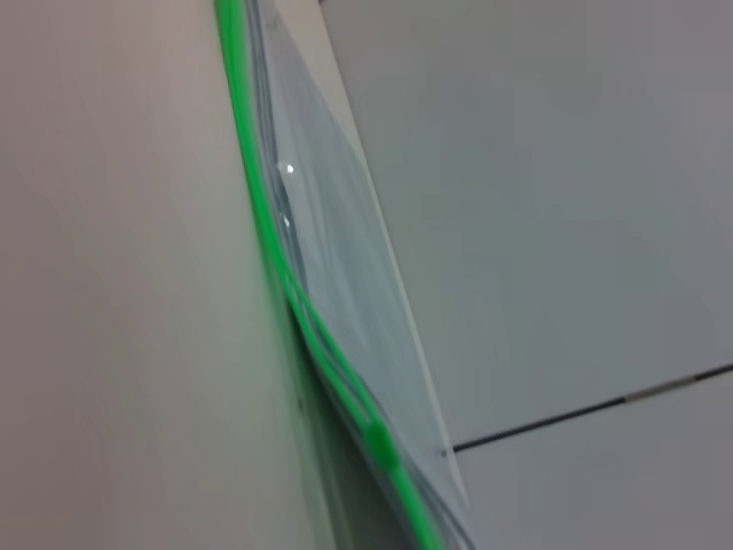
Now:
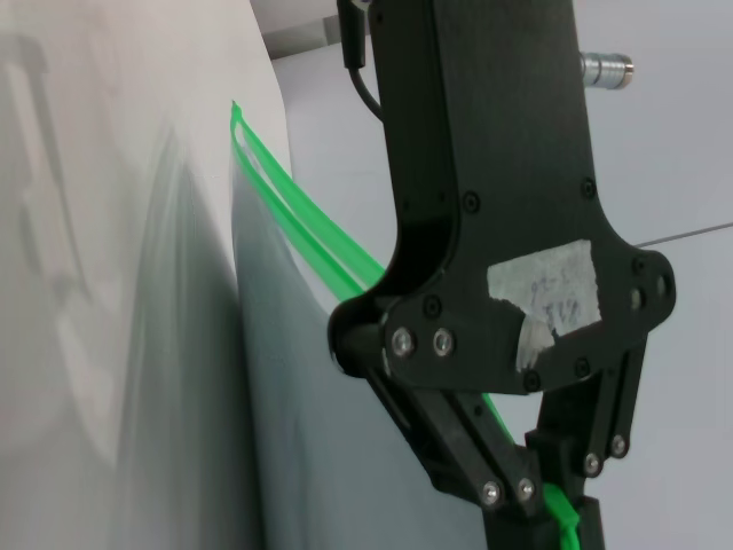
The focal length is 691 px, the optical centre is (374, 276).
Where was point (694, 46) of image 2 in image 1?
out of view
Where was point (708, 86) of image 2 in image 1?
out of view
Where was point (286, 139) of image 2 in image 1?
out of view
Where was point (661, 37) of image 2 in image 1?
out of view
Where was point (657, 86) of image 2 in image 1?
out of view
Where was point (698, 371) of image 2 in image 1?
out of view
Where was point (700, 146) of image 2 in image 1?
out of view
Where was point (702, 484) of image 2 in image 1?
[704, 73]
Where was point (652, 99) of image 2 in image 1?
out of view
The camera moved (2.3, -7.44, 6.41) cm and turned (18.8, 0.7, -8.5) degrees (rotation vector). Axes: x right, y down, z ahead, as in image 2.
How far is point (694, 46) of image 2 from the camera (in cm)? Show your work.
Match in image 1: out of view, so can't triangulate
Estimated depth: about 63.2 cm
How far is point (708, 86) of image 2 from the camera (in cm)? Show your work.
Match in image 1: out of view, so can't triangulate
Estimated depth: about 60.7 cm
